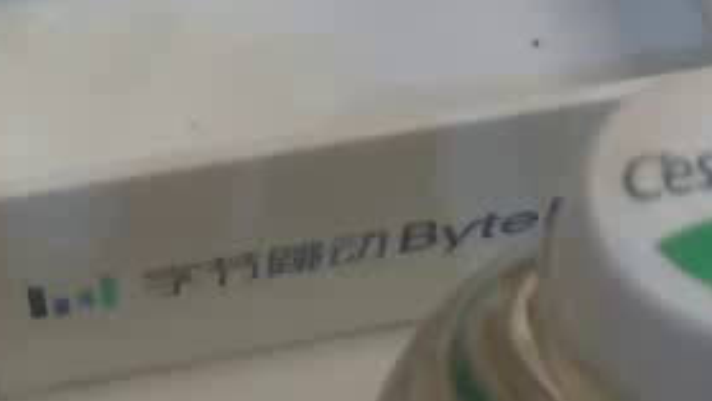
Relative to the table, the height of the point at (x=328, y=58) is 0 cm.
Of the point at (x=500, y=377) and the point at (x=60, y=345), the point at (x=60, y=345) is lower.
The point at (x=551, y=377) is 17 cm above the table.
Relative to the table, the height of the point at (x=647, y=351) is 19 cm.
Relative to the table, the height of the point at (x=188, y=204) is 7 cm.
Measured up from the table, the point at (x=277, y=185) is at 7 cm.
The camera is 31 cm above the table.
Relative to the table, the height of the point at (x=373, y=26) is 0 cm.
